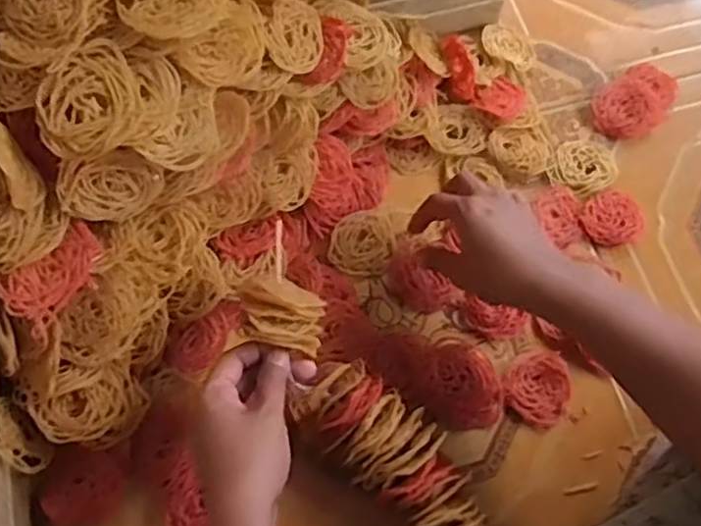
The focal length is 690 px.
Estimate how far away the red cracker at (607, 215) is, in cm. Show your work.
Opposite edges: (579, 219), (644, 219)
Real size ~ 5.9 cm
Size in the image = 644 - 579 = 65 px
Depth = focal length * real size / size in the image = 690 * 5.9 / 65 = 62.6 cm
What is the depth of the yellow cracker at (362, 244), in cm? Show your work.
Opposite edges: (329, 243), (396, 243)
Real size ~ 5.9 cm
Size in the image = 396 - 329 = 67 px
Depth = focal length * real size / size in the image = 690 * 5.9 / 67 = 60.8 cm
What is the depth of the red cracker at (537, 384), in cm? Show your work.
Opposite edges: (537, 350), (537, 428)
Real size ~ 6.4 cm
Size in the image = 428 - 350 = 78 px
Depth = focal length * real size / size in the image = 690 * 6.4 / 78 = 56.6 cm
